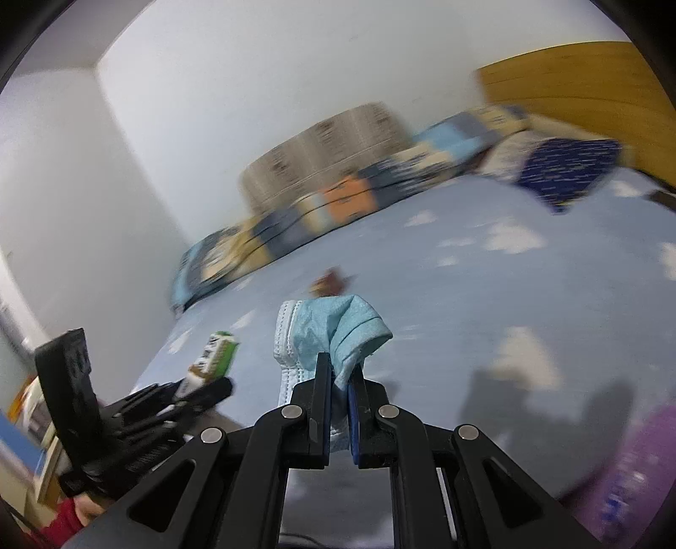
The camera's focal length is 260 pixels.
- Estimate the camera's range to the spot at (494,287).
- around 35.3 cm
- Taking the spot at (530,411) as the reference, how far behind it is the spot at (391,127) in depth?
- around 72.4 cm
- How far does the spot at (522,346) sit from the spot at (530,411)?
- around 8.8 cm
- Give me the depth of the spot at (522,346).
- around 25.3 cm
